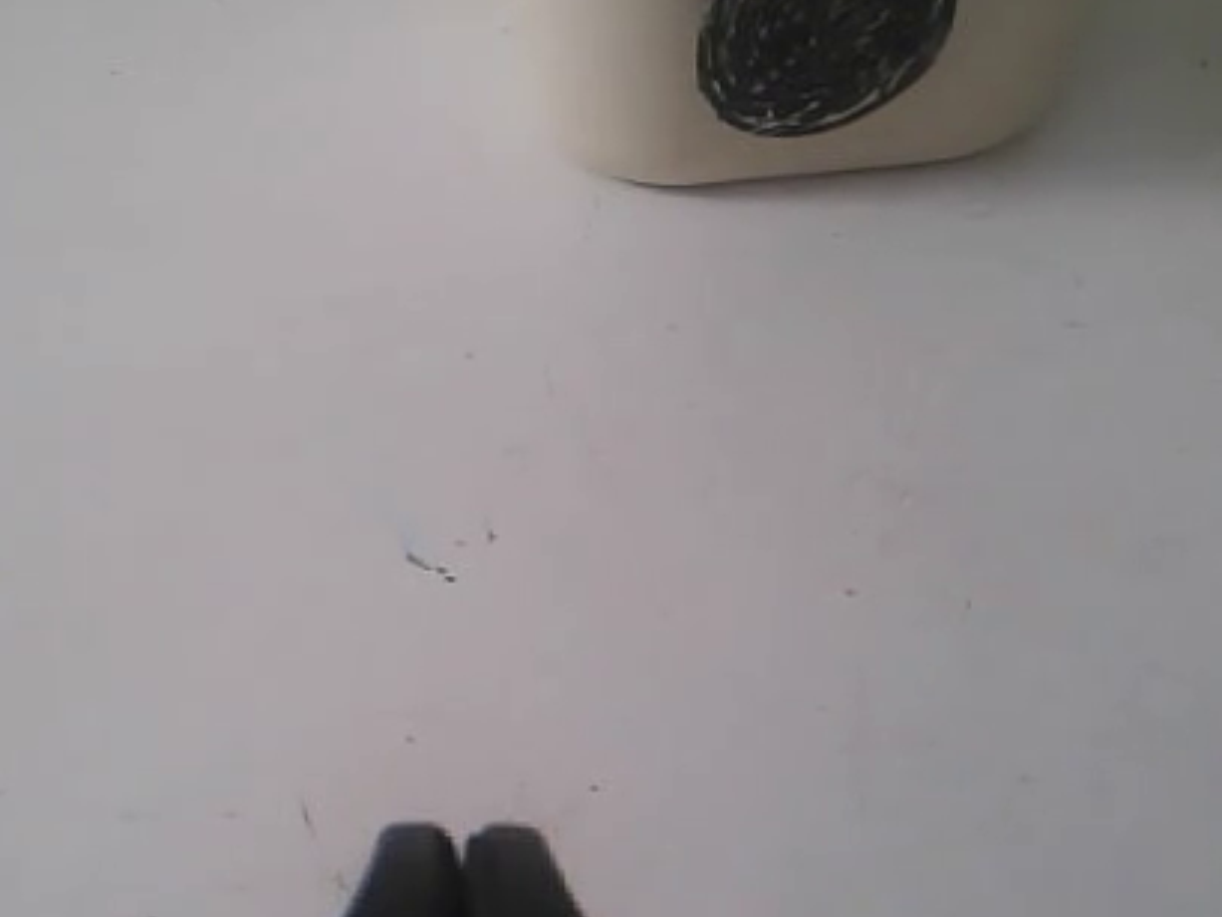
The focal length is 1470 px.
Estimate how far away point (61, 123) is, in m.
0.48
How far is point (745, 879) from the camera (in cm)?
25.9
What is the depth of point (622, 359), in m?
0.37
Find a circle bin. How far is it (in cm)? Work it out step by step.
Position in the image: (820, 25)
Opposite edges: (530, 37), (1071, 37)
Apparent size = 1071 - 530 = 541 px
True size ≈ 14.4 cm
Distance = focal length · true size / apparent size = 1470 · 14.4 / 541 = 39.1 cm
